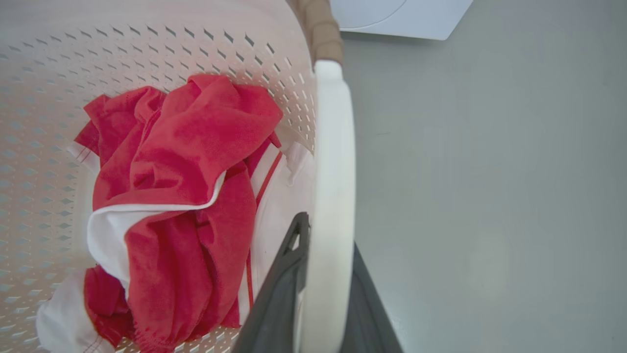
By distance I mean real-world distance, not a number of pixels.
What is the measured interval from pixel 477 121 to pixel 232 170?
253 mm

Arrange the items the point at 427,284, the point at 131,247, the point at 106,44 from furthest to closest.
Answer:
the point at 427,284 > the point at 106,44 > the point at 131,247

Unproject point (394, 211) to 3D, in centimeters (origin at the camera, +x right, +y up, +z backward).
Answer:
(8.4, -1.6, -24.5)

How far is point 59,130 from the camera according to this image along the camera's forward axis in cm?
20.3

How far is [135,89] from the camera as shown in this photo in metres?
0.196

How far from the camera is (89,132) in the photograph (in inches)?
8.52

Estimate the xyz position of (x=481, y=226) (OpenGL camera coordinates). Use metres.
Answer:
(0.173, -0.032, -0.241)

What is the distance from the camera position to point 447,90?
0.256 m

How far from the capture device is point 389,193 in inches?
9.66

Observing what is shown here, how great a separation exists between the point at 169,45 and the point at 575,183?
0.380 metres

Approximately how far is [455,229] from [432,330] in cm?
10.1

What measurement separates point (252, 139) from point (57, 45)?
160 millimetres

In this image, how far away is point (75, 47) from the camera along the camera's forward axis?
0.528 ft

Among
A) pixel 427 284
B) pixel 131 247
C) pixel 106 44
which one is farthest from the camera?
pixel 427 284

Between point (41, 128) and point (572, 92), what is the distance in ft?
1.667

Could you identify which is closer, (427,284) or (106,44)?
(106,44)

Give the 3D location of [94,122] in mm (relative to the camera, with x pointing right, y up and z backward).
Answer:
(-191, 64, -207)

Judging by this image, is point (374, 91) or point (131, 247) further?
point (374, 91)

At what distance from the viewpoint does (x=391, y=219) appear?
0.799 feet

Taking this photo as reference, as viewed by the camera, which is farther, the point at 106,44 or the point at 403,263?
the point at 403,263

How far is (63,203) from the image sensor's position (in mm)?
215

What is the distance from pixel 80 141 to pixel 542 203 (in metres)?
0.452

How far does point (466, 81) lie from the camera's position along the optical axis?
0.254m
